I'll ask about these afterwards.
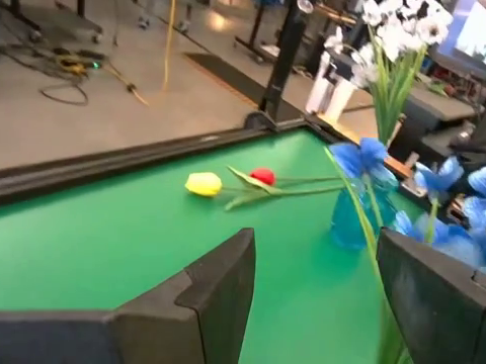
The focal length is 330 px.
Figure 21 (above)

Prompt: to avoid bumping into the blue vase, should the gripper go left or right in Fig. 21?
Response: Left

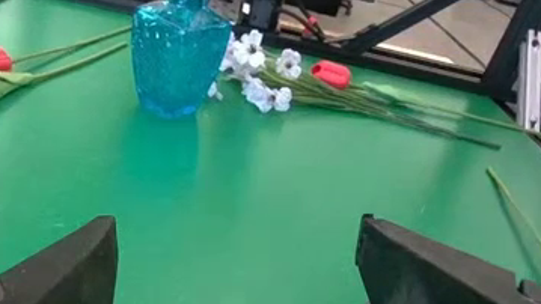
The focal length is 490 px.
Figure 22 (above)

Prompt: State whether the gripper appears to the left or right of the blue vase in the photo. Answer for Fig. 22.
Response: Right

